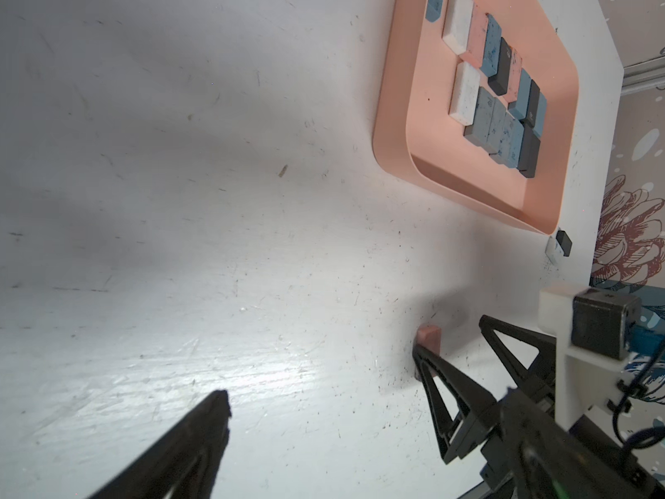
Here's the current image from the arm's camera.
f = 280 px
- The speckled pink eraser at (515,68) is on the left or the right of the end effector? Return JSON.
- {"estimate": "right"}
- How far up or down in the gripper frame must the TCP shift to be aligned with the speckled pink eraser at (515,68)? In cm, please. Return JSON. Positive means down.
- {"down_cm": -11.0}
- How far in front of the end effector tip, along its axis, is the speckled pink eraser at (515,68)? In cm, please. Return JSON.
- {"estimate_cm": 28.9}
